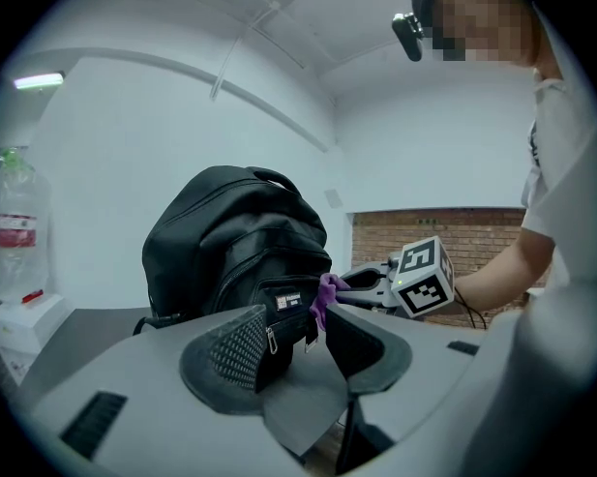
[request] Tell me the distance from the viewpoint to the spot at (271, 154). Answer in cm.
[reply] Roughly 99.7 centimetres
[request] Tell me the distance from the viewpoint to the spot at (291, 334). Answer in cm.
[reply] Roughly 22.2 centimetres
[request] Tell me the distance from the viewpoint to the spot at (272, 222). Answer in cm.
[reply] Roughly 21.2 centimetres
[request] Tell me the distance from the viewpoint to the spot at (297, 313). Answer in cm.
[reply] Roughly 24.3 centimetres
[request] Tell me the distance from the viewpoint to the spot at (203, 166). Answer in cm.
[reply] Roughly 66.9 centimetres
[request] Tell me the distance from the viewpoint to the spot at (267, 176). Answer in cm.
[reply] Roughly 22.8 centimetres
